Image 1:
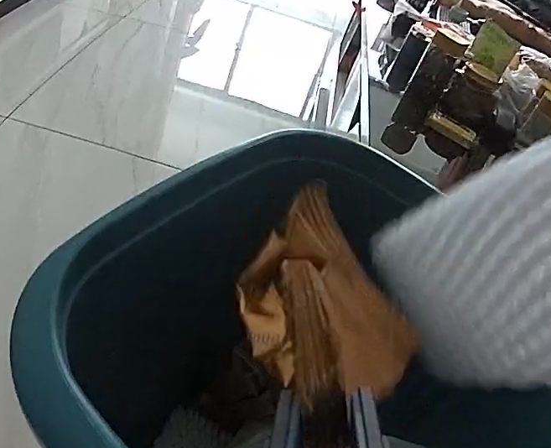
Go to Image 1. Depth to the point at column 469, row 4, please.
1.95 m

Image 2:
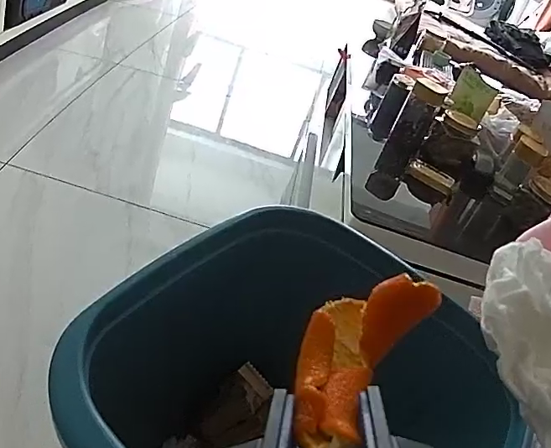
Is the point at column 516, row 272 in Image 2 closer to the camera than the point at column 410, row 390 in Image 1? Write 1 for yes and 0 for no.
1

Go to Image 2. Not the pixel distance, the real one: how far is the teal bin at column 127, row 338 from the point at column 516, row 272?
0.16 m

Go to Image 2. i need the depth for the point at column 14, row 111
1.44 m

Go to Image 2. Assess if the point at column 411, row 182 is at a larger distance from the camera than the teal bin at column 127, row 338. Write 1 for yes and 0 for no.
1

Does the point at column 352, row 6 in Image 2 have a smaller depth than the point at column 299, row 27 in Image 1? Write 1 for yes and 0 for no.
0

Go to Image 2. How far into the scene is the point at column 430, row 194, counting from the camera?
0.93 m

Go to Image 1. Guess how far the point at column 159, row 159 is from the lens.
1.27 m

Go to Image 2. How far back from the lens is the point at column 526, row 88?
2.09 m

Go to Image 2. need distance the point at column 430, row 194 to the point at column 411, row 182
0.04 m

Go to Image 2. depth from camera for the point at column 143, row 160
1.44 m

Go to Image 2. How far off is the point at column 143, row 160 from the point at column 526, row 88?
1.69 m

